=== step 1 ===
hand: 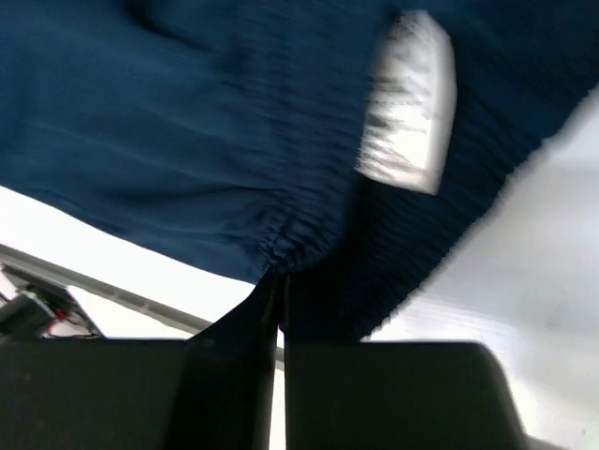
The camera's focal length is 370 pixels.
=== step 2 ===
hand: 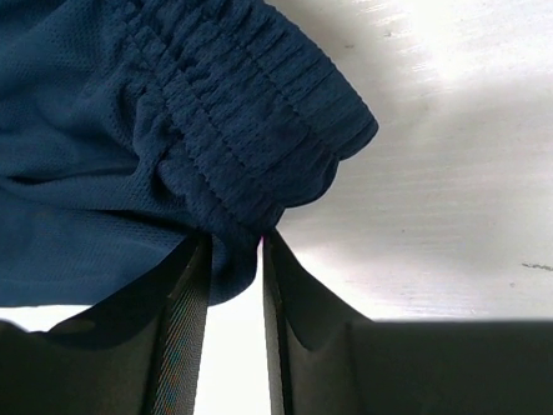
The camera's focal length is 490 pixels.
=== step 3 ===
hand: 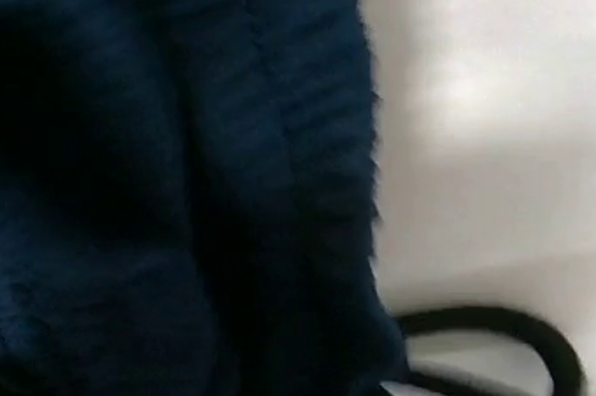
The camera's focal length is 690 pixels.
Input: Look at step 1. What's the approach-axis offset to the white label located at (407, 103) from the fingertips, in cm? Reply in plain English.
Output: The gripper's remaining advance to be level with the white label located at (407, 103) is 1.3 centimeters.
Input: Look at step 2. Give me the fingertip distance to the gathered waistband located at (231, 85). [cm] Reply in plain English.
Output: The gathered waistband located at (231, 85) sits 4.5 centimeters from the gripper's fingertips.
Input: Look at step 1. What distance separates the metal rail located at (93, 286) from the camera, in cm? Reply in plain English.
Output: The camera depth at the metal rail located at (93, 286) is 40.9 centimeters.
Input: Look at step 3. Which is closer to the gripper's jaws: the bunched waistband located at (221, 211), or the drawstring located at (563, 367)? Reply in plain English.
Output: For the bunched waistband located at (221, 211) versus the drawstring located at (563, 367), the item nearer the tool tip is the bunched waistband.
